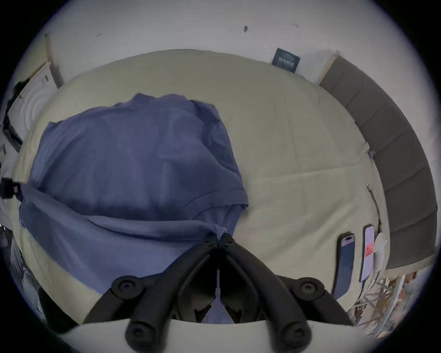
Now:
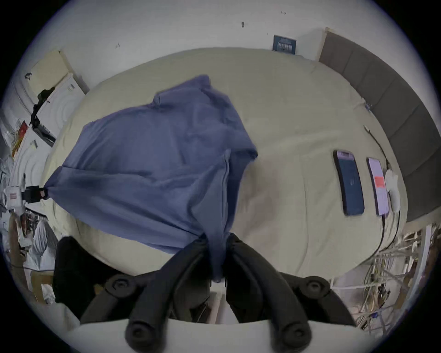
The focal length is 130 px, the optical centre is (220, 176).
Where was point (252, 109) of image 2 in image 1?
[255, 187]
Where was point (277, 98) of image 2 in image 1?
[289, 160]
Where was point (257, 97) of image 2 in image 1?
[263, 158]
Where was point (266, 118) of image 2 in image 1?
[273, 207]
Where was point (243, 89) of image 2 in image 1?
[242, 136]
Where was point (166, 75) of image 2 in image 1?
[133, 86]
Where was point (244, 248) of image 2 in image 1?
on the gripper
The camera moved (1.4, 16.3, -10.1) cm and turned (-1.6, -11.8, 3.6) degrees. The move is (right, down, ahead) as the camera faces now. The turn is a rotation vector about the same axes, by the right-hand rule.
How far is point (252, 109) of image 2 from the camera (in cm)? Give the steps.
Same point in image 1: (255, 187)
Lens distortion: too large to triangulate
Estimated depth ≈ 27.1 cm
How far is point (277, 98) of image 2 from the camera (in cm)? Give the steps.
Same point in image 1: (289, 160)
Lens distortion: too large to triangulate
Estimated depth ≈ 28.4 cm
